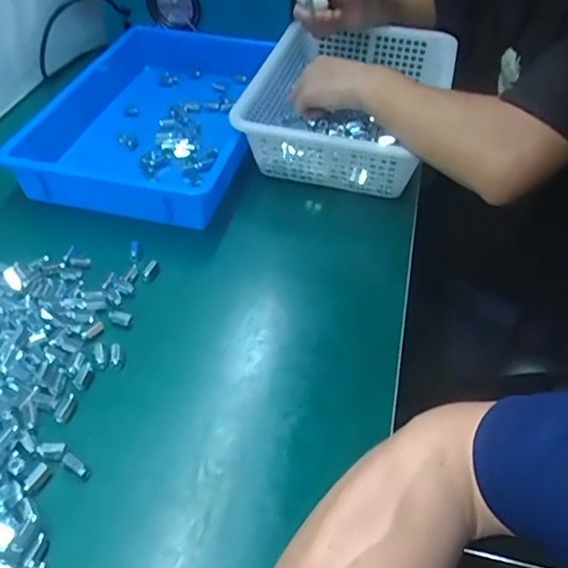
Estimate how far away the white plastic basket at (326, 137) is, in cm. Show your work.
Endpoints: (246, 88), (450, 88)
Physical size ≈ 25.7 cm
Size in pixels = 450 - 246 = 204 px
Focal length ≈ 550 px
Depth = focal length * physical size / size in pixels = 550 * 25.7 / 204 = 69.3 cm
